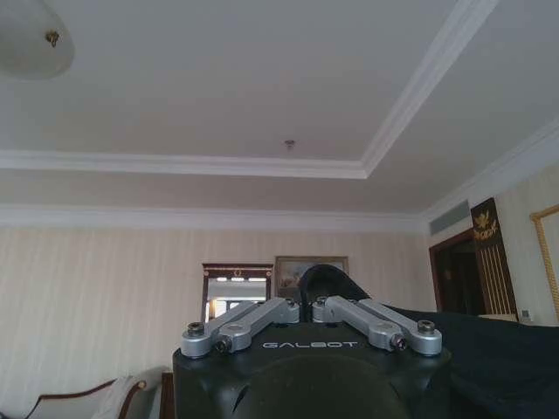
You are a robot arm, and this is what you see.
> The surface at column 16, row 124 is it farther from camera than the surface at column 179, row 35?
yes
> The surface at column 501, row 131 is it farther from camera than the surface at column 35, row 375?
no
> The surface at column 129, row 136 is it farther from camera than the surface at column 37, row 321?
no
> The surface at column 501, row 131 and the surface at column 16, row 124: distance in feet? Tell me briefly.
Roughly 11.1 ft.
> Judging from the image, how far is the surface at column 337, row 237 from the surface at column 179, row 35 in feet? Tell me briefly.
Straight line: 8.8 ft.
> I'd like the distance from the camera to the surface at column 337, row 237. Give it in feet. Tell me briefly.
12.6 ft from the camera.
